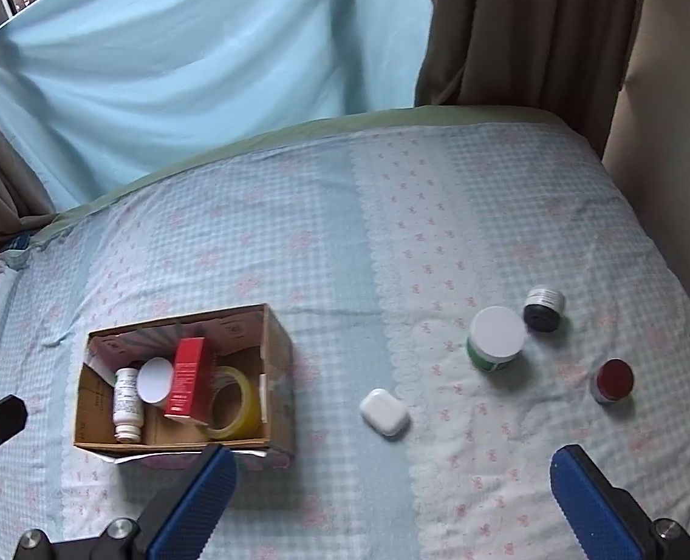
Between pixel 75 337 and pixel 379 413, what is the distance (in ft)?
2.015

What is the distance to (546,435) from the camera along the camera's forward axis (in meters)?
0.376

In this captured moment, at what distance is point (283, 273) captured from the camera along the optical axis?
0.569 metres

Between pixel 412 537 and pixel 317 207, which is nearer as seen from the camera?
pixel 412 537

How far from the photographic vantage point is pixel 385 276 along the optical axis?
53.6 cm

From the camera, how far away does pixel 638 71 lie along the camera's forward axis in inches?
21.81

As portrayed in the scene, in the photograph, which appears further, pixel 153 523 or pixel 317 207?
pixel 317 207

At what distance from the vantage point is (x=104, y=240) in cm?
72.3

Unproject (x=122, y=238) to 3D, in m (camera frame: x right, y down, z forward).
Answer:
(-0.488, -0.109, 0.711)

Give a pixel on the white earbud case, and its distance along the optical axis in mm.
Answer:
(384, 412), 422 mm

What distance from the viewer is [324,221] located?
61.6 cm

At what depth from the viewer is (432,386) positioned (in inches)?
17.42

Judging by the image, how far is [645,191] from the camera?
2.126 feet

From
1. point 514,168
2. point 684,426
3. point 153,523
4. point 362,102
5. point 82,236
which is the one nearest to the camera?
point 153,523

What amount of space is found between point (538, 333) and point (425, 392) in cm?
17.5

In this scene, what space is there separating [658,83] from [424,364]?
0.791 meters

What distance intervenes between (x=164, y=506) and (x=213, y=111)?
1.075m

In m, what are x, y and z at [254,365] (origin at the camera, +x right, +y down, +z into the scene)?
(-0.126, 0.113, 0.491)
